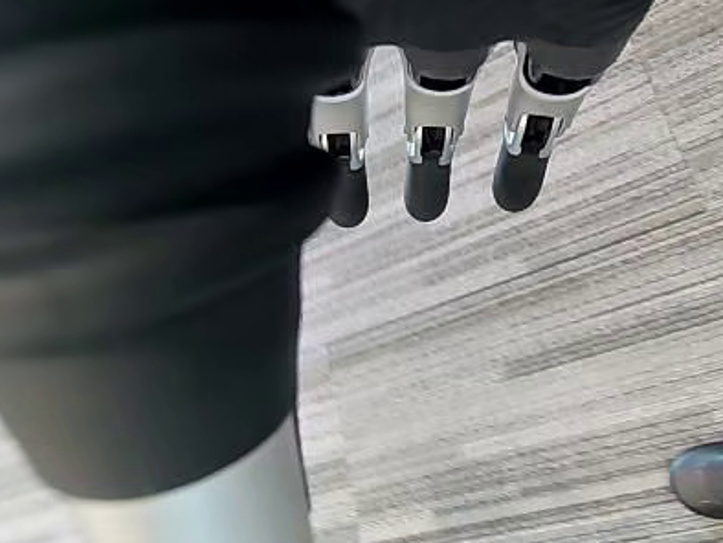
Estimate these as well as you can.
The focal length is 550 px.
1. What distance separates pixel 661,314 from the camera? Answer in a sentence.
The camera sees pixel 661,314 at a depth of 538 mm.
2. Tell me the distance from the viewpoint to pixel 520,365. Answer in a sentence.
The depth of pixel 520,365 is 603 mm.
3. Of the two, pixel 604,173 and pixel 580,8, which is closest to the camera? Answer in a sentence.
Between pixel 580,8 and pixel 604,173, the nearer to the camera turns out to be pixel 580,8.
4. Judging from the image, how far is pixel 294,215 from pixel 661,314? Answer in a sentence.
A straight line from pixel 294,215 to pixel 661,314 would be 569 mm long.
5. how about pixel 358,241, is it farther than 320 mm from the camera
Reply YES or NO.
YES
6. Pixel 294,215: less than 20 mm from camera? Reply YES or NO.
NO
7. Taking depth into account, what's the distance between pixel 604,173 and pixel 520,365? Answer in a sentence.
distance from pixel 604,173 to pixel 520,365 is roughly 229 mm
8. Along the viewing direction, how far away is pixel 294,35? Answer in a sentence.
The camera sees pixel 294,35 at a depth of 53 mm.
